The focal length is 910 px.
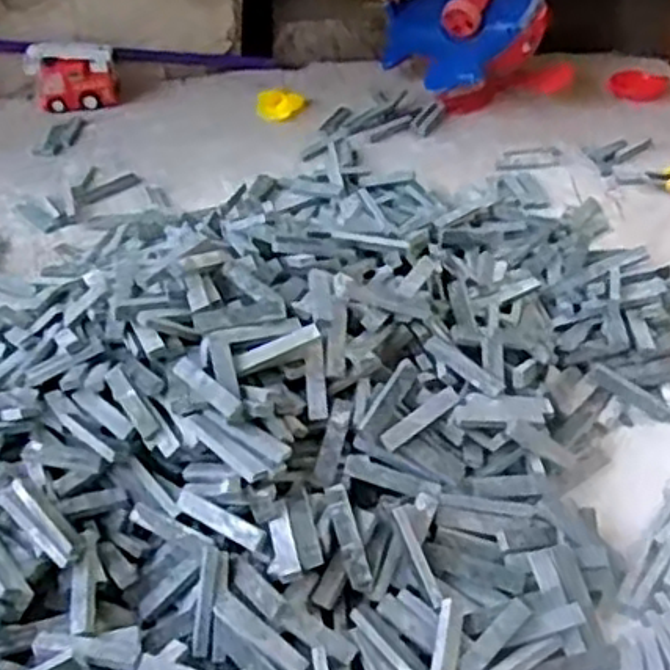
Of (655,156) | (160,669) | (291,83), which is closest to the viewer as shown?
(160,669)

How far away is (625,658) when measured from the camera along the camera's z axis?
539 millimetres

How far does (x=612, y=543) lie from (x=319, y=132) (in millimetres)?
567

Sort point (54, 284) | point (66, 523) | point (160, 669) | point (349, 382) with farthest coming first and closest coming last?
point (54, 284), point (349, 382), point (66, 523), point (160, 669)

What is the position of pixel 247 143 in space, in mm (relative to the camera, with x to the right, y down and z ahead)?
(-95, -206, 985)

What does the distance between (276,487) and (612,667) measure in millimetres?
226

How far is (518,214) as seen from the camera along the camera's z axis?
858 millimetres

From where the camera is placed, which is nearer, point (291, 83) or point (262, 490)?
point (262, 490)

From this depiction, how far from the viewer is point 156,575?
21.99 inches

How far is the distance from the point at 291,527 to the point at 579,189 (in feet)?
1.693

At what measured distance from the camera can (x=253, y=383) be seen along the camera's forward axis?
0.605 m

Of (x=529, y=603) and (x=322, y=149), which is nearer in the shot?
(x=529, y=603)

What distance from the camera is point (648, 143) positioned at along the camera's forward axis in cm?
96.5

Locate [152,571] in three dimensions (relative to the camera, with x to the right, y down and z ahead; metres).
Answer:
(-0.112, 0.146, 0.560)

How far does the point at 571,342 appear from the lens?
71.3 cm

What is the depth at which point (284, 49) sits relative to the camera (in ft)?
3.707

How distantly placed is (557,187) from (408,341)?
13.41 inches

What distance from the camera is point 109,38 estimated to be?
1042 millimetres

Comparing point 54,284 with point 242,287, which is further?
point 54,284

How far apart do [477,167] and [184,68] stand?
0.383 m

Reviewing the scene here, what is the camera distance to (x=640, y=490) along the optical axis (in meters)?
0.626

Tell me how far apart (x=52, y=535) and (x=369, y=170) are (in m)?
0.518

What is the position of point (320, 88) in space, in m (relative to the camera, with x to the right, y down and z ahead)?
(-0.016, -0.284, 1.057)
